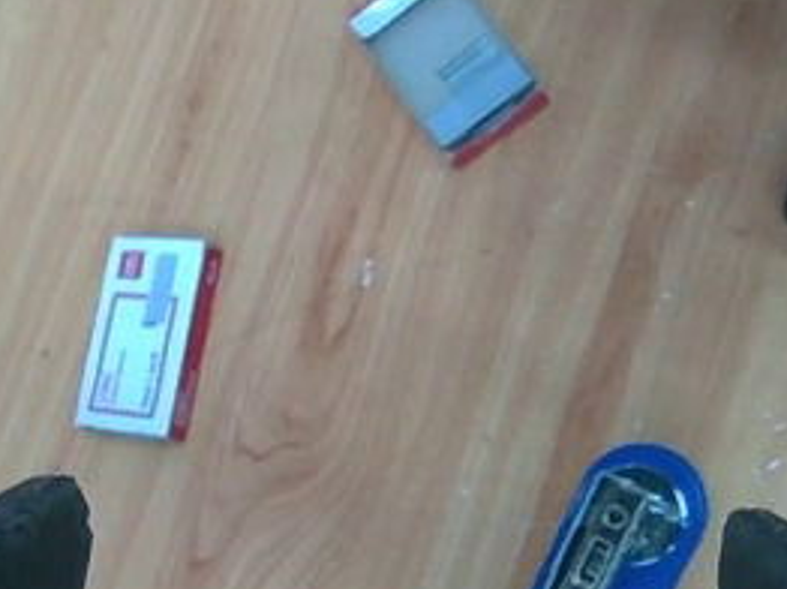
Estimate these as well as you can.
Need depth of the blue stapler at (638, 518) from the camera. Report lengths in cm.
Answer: 32.1
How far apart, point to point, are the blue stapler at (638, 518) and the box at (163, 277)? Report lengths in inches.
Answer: 7.2
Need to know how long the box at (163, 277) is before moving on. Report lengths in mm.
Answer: 68
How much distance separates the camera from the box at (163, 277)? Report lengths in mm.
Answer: 405
